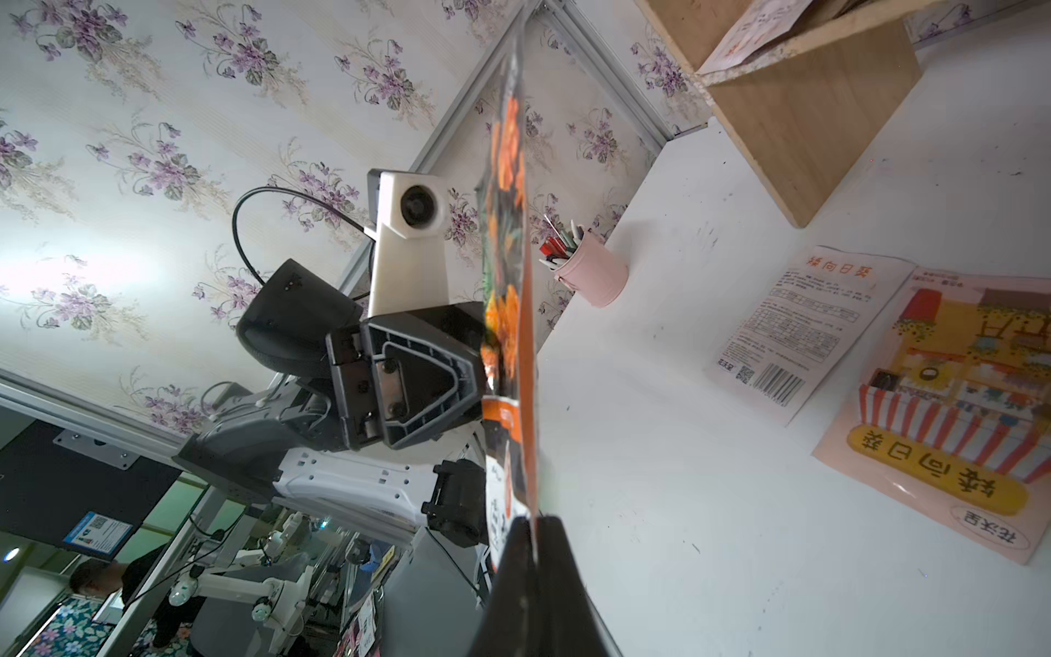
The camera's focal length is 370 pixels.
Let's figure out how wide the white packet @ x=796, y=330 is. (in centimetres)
approx. 10.3cm
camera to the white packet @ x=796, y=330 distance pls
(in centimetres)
approx. 37.4cm
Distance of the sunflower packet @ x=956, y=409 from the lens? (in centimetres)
approx. 25.5cm
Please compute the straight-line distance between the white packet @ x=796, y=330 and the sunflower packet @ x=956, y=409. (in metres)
approx. 0.131m
